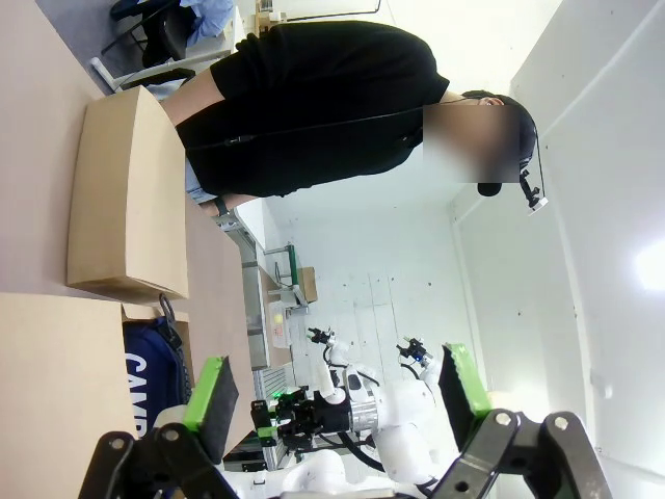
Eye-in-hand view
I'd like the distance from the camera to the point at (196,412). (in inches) The point at (196,412) sits about 4.0 inches away.
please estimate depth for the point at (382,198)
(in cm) The depth is 373.2 centimeters.
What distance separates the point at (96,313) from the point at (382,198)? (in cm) About 357.7 centimeters apart.
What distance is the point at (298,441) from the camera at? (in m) About 0.627 meters.
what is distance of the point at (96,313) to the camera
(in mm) It's roughly 283 millimeters from the lens.
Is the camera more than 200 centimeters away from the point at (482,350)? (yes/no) Yes.
